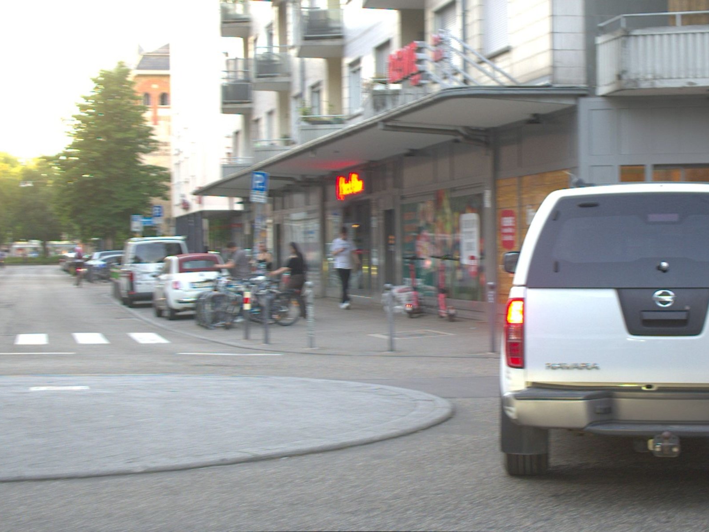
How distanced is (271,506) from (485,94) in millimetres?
14369

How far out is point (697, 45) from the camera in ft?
69.6

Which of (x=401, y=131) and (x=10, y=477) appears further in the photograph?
(x=401, y=131)

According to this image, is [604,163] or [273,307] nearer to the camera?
[604,163]

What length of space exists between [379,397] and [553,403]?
217 inches

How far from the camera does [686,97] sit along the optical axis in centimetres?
2205

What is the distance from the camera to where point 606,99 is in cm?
2229

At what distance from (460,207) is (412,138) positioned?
1.64 m

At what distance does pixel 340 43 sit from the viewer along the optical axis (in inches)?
1452

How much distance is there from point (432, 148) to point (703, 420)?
23.7 m

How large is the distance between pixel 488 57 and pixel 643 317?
18.5 m

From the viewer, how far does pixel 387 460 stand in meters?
10.0

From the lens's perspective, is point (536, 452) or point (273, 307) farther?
point (273, 307)

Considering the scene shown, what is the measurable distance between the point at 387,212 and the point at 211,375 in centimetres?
1998

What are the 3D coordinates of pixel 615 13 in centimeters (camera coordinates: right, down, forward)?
(385, -369, 2240)

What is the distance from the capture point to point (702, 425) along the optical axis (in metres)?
7.94

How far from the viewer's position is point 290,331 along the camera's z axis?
2692 cm

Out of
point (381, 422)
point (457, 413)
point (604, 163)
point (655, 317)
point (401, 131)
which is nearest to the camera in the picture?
point (655, 317)

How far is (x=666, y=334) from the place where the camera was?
8.07 m

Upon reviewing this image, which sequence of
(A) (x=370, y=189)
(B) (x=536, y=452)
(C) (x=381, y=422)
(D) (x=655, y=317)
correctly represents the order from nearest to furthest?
(D) (x=655, y=317) → (B) (x=536, y=452) → (C) (x=381, y=422) → (A) (x=370, y=189)

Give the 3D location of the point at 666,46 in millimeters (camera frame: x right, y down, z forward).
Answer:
(4376, -3061, 21314)

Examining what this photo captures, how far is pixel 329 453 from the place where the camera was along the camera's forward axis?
1028 cm

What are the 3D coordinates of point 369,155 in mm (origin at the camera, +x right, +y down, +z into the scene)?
(352, -2508, 34617)
